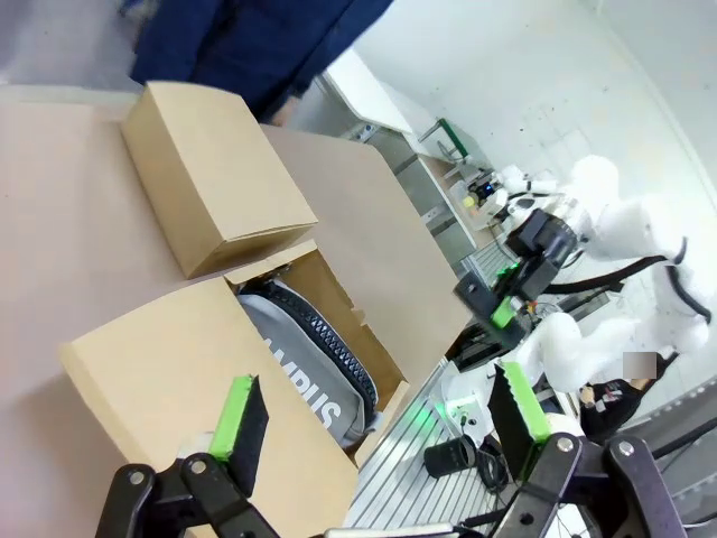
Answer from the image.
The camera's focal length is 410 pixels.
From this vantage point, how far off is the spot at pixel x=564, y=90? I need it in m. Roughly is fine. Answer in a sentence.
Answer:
The spot at pixel x=564, y=90 appears at a camera distance of 2.92 m.
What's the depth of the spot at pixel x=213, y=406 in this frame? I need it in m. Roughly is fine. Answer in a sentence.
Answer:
The spot at pixel x=213, y=406 lies at roughly 0.28 m from the camera.
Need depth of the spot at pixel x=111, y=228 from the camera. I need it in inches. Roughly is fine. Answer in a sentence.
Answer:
From the viewpoint of this photo, the spot at pixel x=111, y=228 is 16 in away.
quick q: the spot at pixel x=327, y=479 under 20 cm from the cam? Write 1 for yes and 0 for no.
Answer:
0
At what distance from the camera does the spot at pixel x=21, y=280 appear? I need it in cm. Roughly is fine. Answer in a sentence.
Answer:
Measured from the camera, the spot at pixel x=21, y=280 is 29 cm away.
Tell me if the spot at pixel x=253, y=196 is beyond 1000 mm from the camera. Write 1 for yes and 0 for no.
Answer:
0
